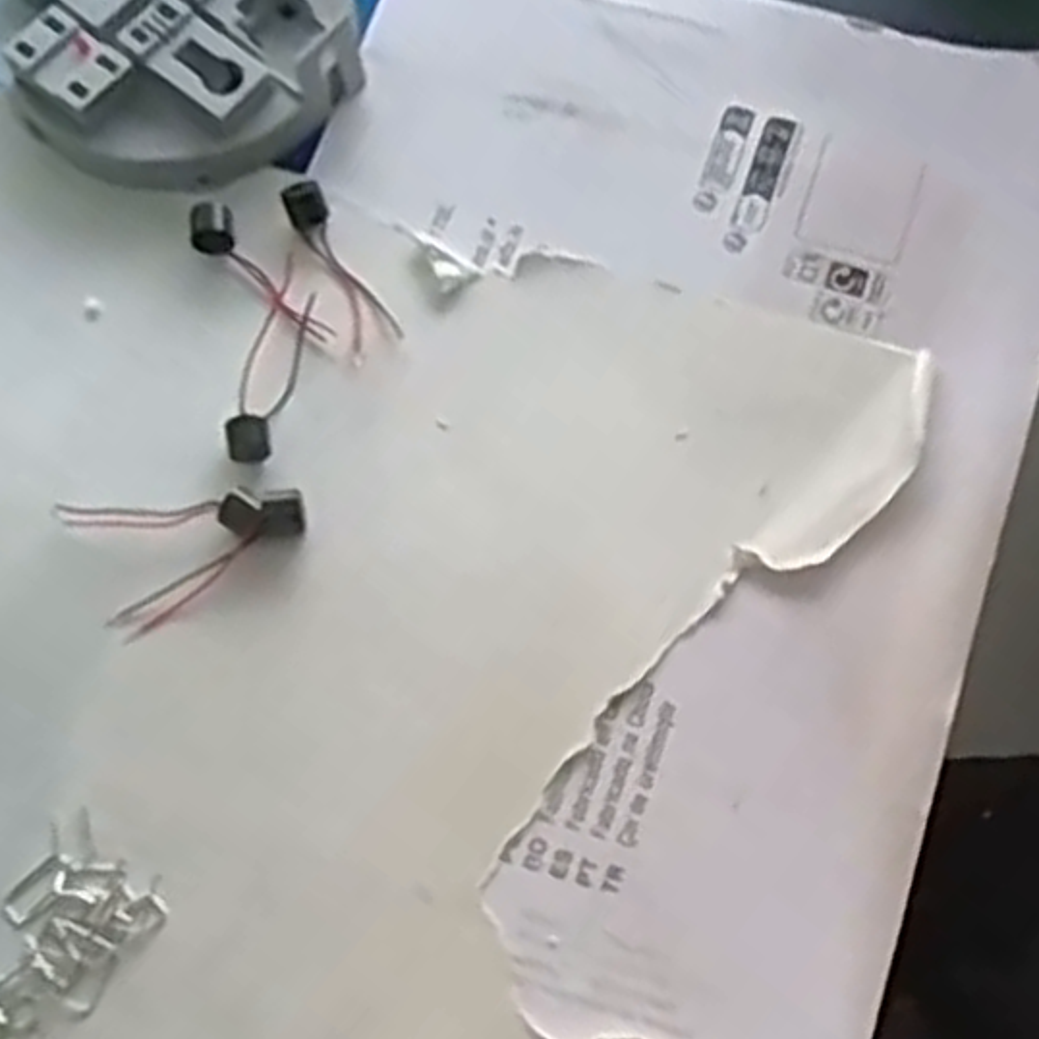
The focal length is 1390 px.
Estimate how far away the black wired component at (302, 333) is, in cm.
38.4
